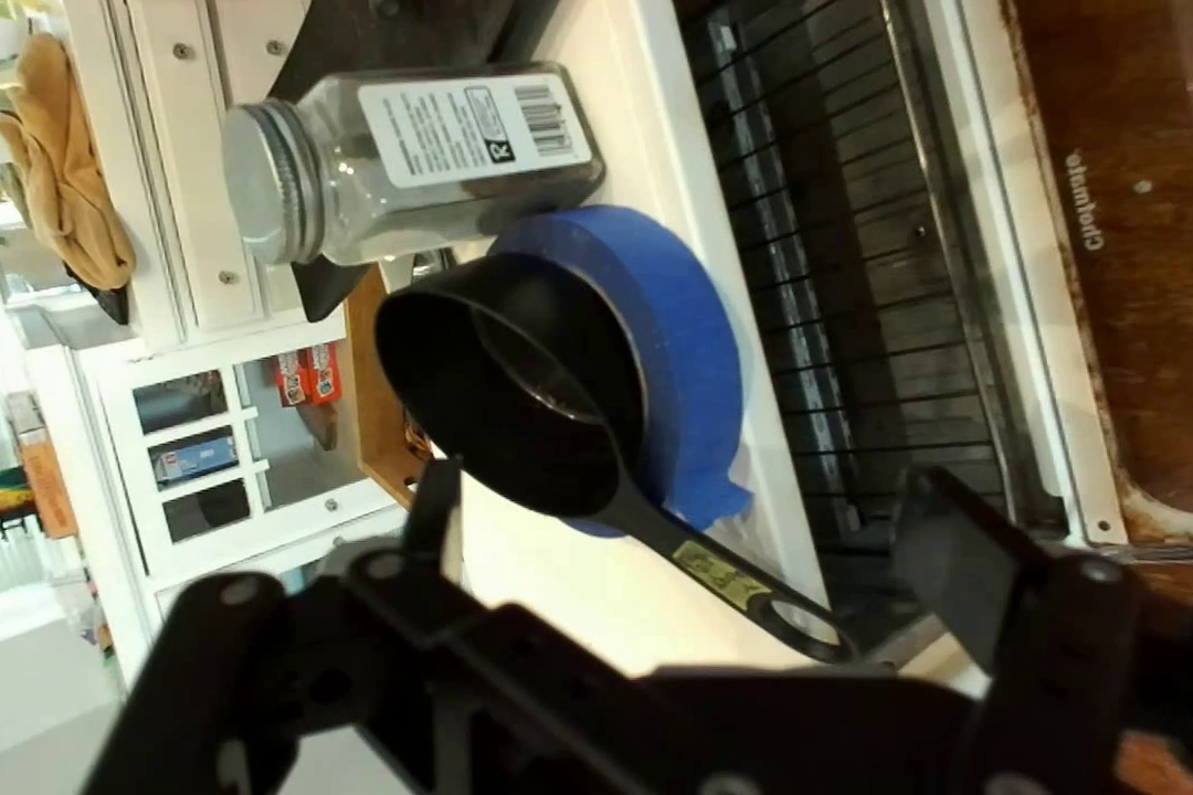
select one, left or right: which side of the jar is the blue tape roll on in the picture?
A: right B: left
Answer:
A: right
Would a 12 cm gap between the fingers be wide enough for the jar?
A: No B: Yes
Answer:
B: Yes
